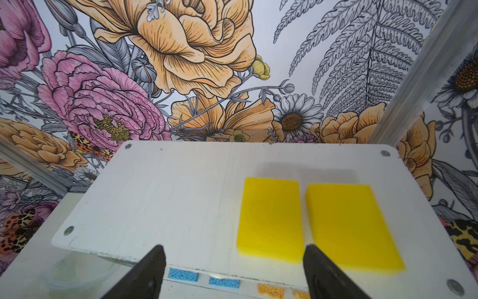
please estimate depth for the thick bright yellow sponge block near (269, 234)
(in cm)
18.1

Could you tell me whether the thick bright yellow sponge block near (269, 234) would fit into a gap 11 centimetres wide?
yes

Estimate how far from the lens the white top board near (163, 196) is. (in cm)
26.2

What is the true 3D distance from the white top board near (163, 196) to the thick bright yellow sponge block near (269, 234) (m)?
0.170

